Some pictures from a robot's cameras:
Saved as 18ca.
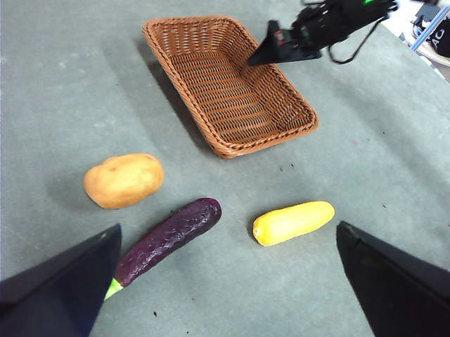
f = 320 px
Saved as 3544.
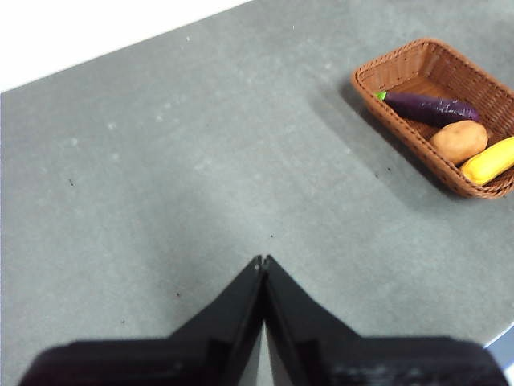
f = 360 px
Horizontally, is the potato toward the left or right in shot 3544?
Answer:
Right.
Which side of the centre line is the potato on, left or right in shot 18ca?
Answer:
Left.
